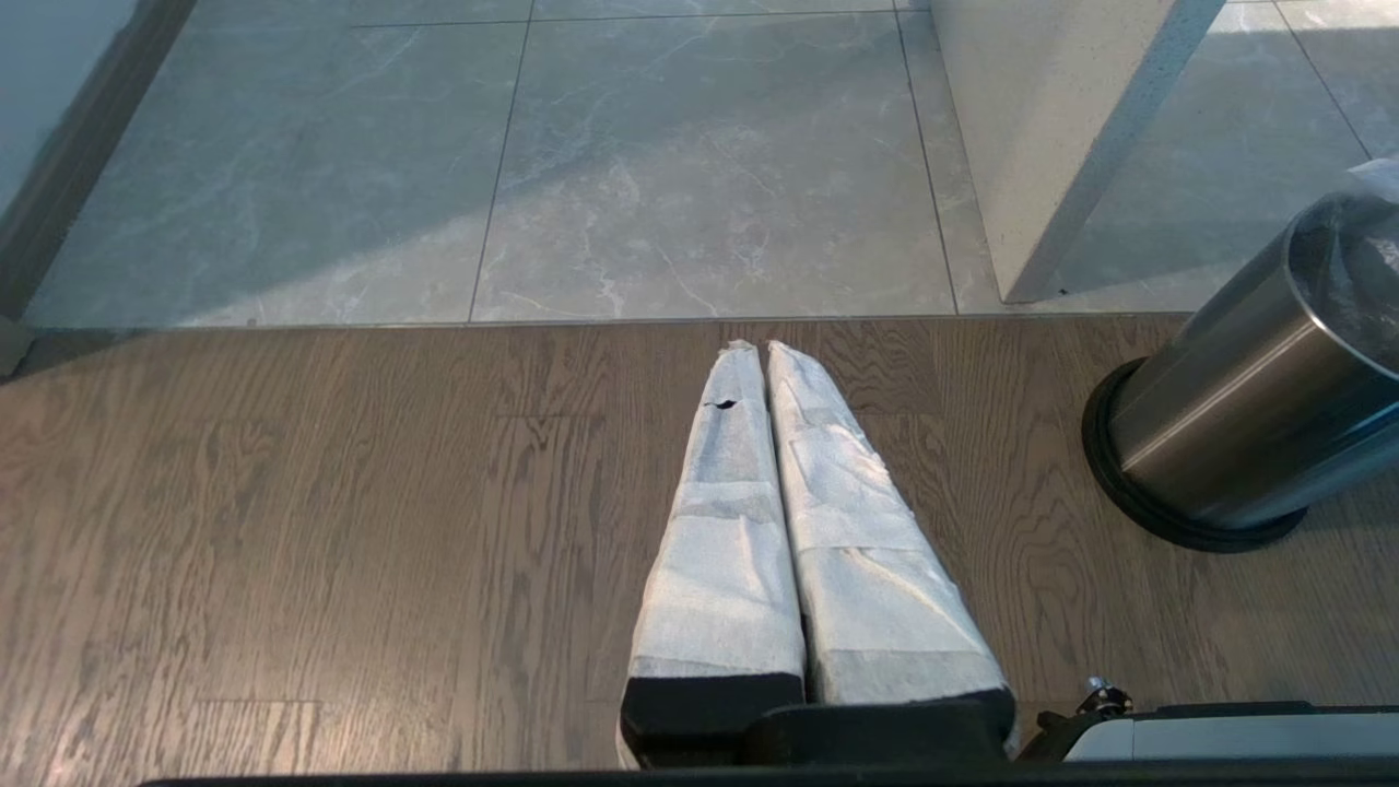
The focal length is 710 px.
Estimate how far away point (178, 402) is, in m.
0.846
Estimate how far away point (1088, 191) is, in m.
0.700
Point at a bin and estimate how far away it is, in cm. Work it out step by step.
Pixel: (1234, 426)
Edges: (1219, 290), (1372, 470)
Size in pixels = √((1372 - 1219)² + (470 - 290)²) = 236 px
Real size ≈ 18.2 cm
Depth = focal length × real size / size in pixels = 710 × 18.2 / 236 = 54.8 cm
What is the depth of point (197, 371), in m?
0.867
